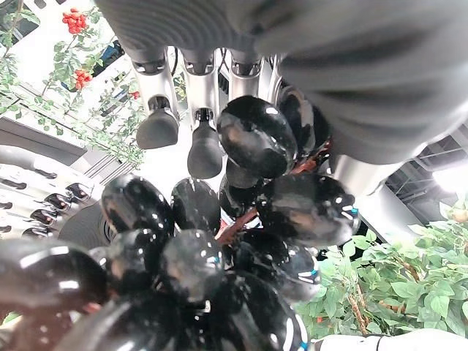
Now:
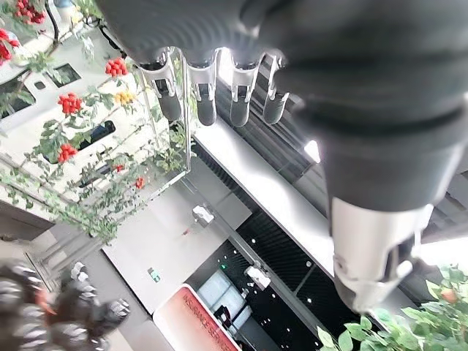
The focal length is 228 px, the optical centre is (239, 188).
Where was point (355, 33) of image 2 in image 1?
on the gripper
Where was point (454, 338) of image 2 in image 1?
[454, 251]
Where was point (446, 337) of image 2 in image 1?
[447, 250]
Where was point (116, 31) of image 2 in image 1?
on the gripper
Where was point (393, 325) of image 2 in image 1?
[396, 238]
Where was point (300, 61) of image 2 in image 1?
on the gripper
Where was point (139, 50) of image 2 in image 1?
on the gripper
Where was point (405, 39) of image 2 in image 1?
on the gripper
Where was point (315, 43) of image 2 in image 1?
on the gripper
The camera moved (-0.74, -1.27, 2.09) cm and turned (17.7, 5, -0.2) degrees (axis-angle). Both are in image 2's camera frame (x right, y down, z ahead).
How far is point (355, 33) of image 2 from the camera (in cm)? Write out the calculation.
In image 1: it moves with the camera, so can't triangulate
Depth by eye ≈ 4.5 cm
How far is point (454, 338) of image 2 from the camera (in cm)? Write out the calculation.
In image 1: (454, 251)
Lens distortion: small
With the camera's turn undone = (454, 251) rotated by (-17.7, -5, 0.2) degrees = (445, 329)
Shift in x = 445 - 454 = -9 px, too small to triangulate
Depth by eye ≈ 50.5 cm
